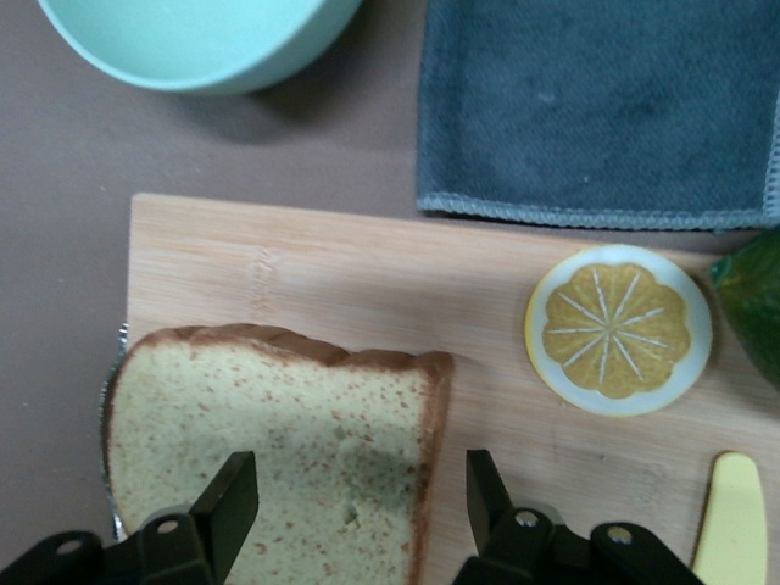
What are the camera-frame x, y, z coordinates of the slice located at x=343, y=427, in centimetres? The axes are x right, y up, z backward. (-1.8, -4.9, -17.4)
